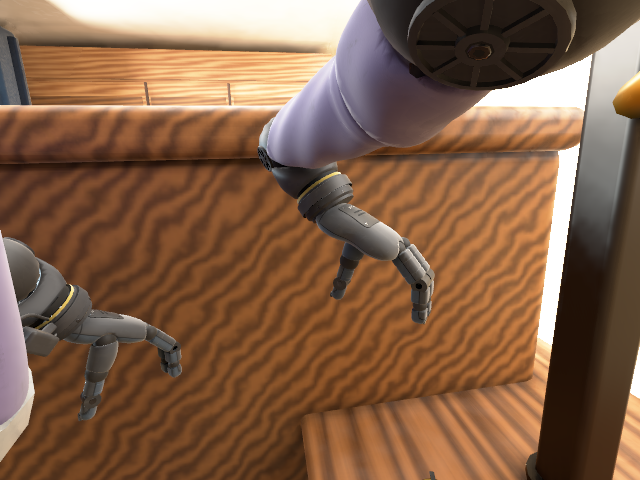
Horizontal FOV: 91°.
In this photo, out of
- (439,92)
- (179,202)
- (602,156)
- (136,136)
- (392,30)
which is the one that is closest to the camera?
(392,30)

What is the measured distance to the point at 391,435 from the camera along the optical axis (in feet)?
1.90

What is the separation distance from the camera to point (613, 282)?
1.201 ft

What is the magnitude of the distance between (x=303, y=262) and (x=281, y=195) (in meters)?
0.12

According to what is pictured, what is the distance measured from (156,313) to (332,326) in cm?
31.3

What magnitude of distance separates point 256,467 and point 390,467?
0.29 m

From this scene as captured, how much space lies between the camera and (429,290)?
32.9 cm

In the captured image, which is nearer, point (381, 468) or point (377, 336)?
point (381, 468)

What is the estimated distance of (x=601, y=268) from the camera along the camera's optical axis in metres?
0.37

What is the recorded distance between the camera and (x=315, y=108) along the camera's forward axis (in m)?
0.21

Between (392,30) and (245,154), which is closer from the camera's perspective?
(392,30)

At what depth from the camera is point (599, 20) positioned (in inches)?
2.84

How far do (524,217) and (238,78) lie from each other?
11.700ft

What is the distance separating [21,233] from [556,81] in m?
3.25

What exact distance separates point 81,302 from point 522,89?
3.45 meters

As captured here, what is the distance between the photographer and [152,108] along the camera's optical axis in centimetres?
46.3

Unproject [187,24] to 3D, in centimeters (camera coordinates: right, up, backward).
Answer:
(-126.1, 205.2, -301.1)

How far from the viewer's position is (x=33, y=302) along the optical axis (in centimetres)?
31.9

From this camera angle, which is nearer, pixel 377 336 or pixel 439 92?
pixel 439 92

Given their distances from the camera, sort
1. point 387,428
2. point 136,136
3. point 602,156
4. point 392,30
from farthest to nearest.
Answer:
1. point 387,428
2. point 136,136
3. point 602,156
4. point 392,30

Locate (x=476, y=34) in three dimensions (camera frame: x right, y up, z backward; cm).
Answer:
(3.9, 5.1, -7.8)

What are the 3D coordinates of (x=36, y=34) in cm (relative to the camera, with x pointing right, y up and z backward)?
(-279.7, 202.7, -312.0)

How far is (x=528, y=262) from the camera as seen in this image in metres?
0.65
